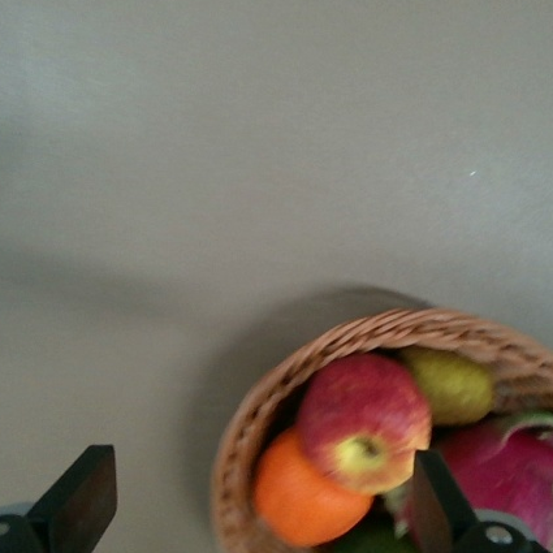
Input: The apple at 363,419: how wide? I need it in centimeters. Just the number.
Output: 6.9
Input: how far away is the apple at 363,419 from the camera in this shot
I need it in centimeters. Just the number.
Output: 25.6
